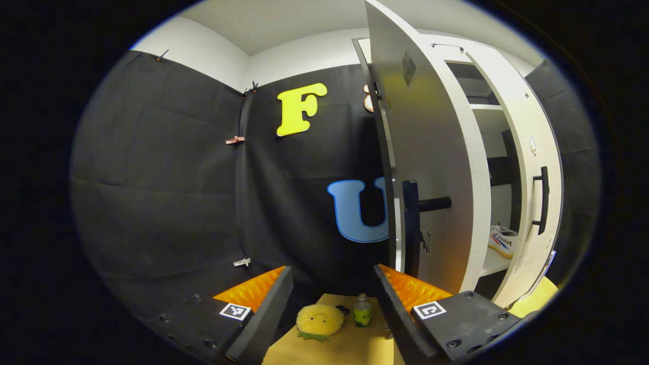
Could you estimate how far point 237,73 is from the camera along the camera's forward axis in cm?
91.2

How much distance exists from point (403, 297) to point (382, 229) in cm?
68.1

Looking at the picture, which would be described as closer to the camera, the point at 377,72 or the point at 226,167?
the point at 377,72

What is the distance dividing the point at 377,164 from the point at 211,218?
79.2 cm

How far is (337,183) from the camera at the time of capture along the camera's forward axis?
767 mm

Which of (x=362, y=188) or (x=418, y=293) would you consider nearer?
(x=418, y=293)

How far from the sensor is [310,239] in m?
0.793

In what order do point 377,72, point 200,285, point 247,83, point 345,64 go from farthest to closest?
point 247,83, point 345,64, point 200,285, point 377,72

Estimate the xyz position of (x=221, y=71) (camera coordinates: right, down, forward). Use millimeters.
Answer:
(-659, -799, 767)

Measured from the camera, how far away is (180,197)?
1.778ft

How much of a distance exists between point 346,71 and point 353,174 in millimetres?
637

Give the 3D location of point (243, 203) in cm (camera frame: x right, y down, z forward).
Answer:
(-42.3, 12.2, 84.8)

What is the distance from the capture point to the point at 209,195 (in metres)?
0.690

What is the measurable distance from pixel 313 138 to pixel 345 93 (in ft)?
1.005

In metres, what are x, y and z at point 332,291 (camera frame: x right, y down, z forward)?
(0.037, 0.640, 0.756)

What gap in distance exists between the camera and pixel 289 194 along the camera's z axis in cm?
82.2

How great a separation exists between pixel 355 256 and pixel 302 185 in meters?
0.445

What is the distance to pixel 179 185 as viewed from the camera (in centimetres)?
54.6

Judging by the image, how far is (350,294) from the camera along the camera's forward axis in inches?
28.69

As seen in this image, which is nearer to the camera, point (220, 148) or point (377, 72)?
point (377, 72)

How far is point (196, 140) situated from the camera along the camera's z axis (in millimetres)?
639

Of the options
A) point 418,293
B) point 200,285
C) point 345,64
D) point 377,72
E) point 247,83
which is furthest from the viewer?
point 247,83

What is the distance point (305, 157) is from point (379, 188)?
1.204 ft
